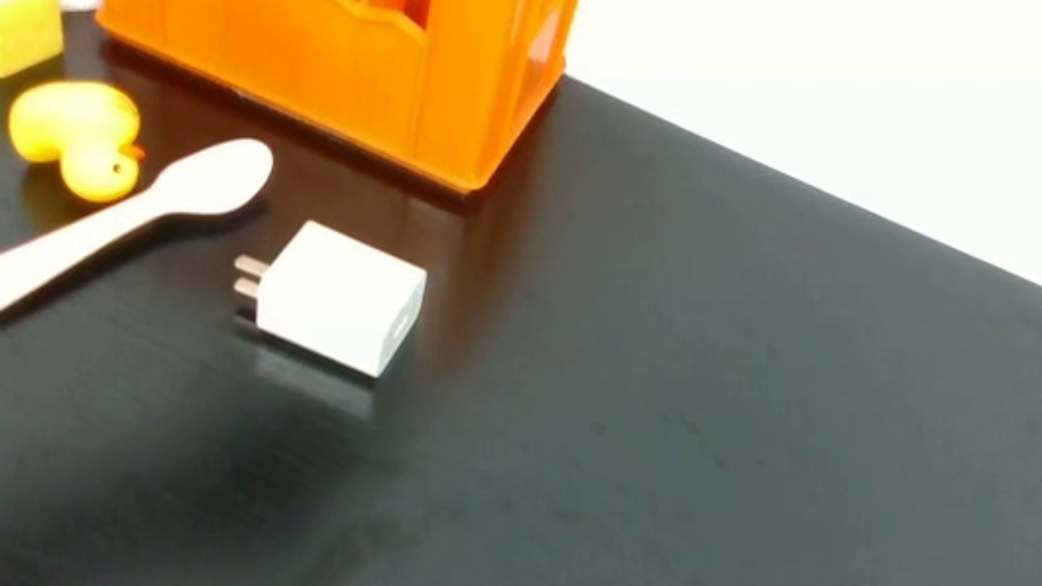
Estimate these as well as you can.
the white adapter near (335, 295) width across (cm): 5.1
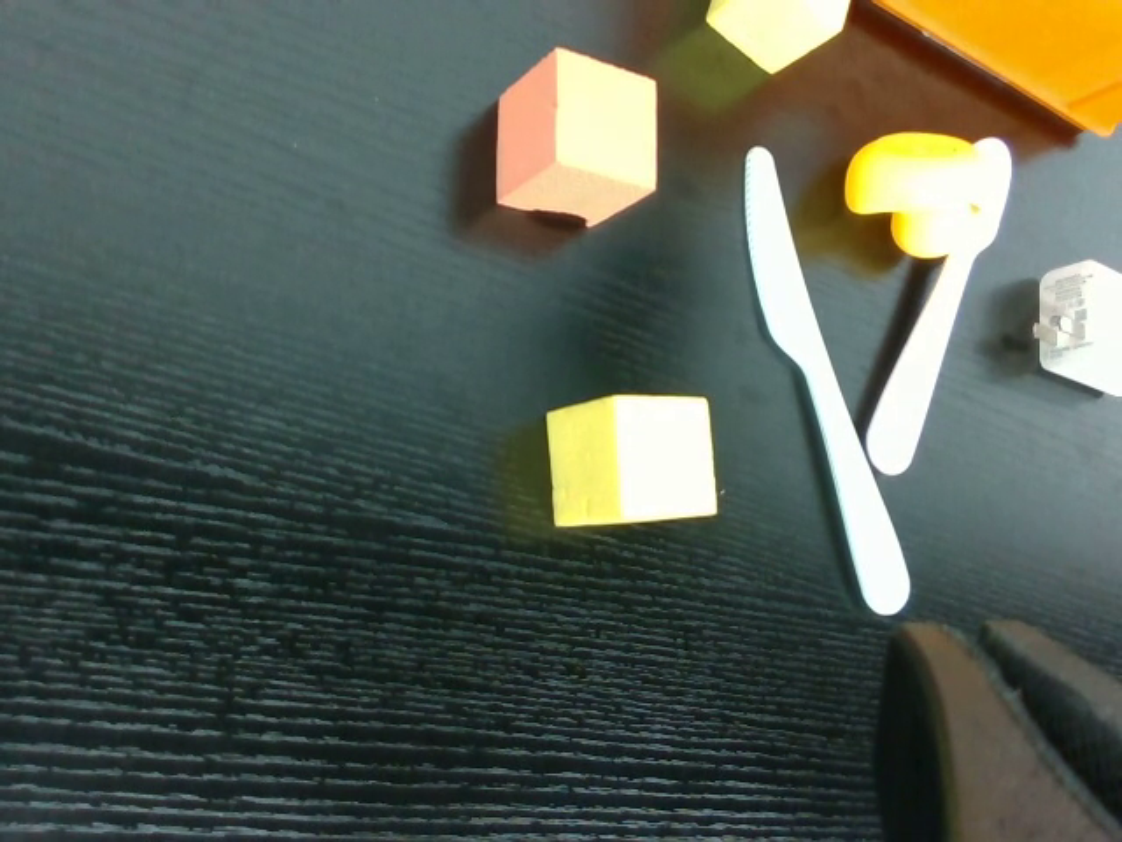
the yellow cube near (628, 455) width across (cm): 5.1
